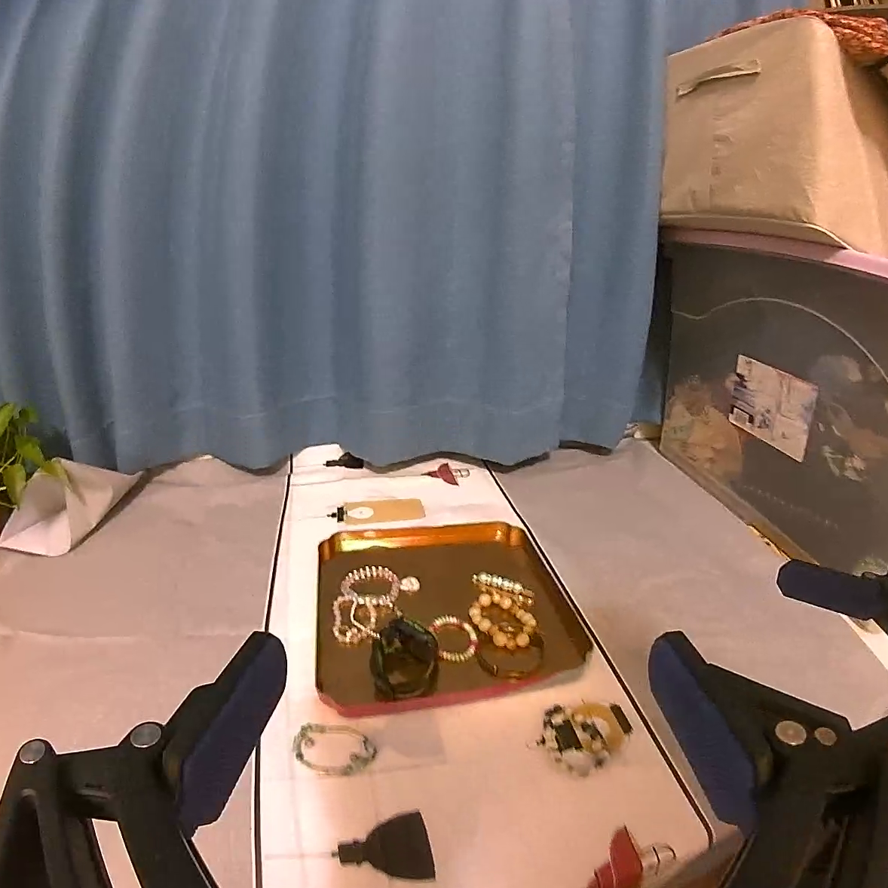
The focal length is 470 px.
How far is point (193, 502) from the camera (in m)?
0.616
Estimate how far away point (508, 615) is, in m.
0.459
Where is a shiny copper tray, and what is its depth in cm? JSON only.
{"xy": [442, 555], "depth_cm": 55.1}
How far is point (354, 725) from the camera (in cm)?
34.0
